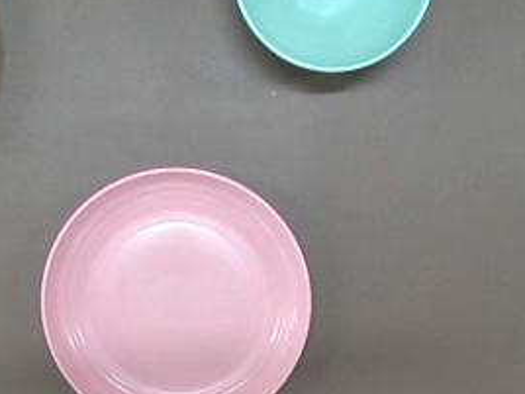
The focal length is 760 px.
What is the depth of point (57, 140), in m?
0.565
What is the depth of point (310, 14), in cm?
54.3
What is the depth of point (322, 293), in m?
0.581
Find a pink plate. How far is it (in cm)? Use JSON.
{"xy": [175, 277], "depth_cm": 57.6}
